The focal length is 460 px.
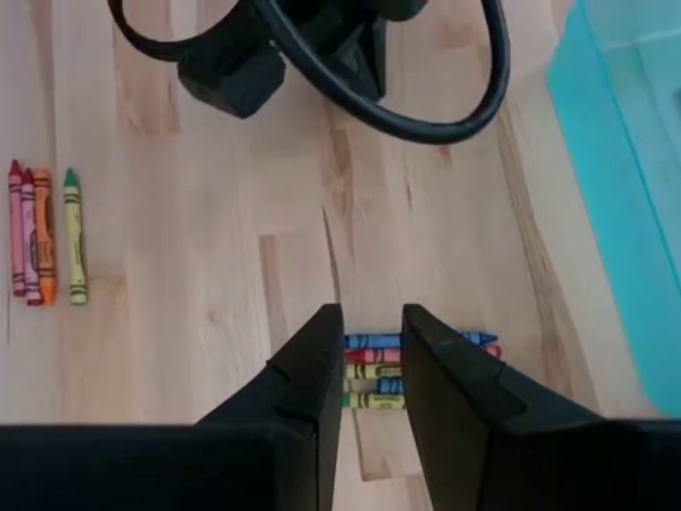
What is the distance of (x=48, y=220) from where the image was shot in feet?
0.972

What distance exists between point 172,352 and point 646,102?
13.56 inches

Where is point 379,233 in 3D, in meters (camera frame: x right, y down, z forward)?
(0.025, -0.014, 0.293)

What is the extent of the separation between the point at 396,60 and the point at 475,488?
0.297m

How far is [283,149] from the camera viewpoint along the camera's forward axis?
304 mm

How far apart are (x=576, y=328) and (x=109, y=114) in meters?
0.333

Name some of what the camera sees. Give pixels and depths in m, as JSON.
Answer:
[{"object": "teal tray", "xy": [623, 198], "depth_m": 0.246}]

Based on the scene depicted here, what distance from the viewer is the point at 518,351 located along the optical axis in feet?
0.913

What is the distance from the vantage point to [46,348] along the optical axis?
28.6 cm

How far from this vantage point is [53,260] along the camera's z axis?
29.2 cm

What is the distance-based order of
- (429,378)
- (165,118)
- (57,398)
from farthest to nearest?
(165,118) → (57,398) → (429,378)

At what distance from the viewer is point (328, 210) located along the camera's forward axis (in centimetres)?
29.7

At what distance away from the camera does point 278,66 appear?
217 millimetres

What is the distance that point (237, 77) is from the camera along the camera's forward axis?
209 millimetres

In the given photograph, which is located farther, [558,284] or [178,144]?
[178,144]

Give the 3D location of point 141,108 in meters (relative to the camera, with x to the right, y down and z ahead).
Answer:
(-0.136, -0.100, 0.312)

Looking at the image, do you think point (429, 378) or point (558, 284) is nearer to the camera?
point (429, 378)

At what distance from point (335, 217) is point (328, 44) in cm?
10.3
